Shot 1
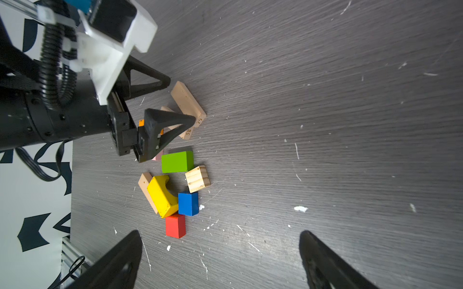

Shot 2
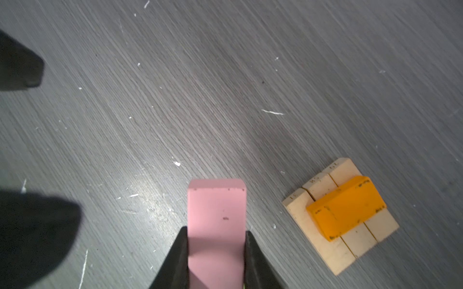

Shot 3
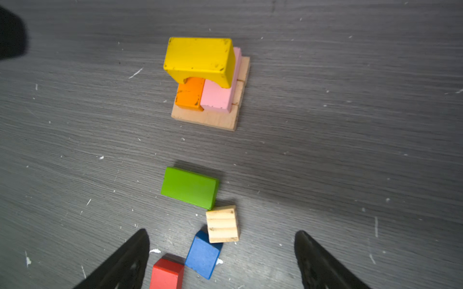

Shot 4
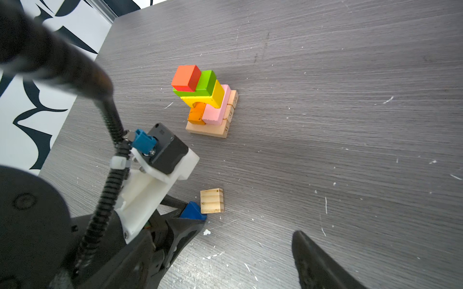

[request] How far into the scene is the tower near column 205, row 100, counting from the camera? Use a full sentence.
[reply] The tower near column 205, row 100 sits 9.3 inches from the camera.
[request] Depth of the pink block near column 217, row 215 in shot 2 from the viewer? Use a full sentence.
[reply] The camera sees the pink block near column 217, row 215 in shot 2 at a depth of 3.1 inches.
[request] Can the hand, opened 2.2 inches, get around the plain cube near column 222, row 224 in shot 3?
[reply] yes
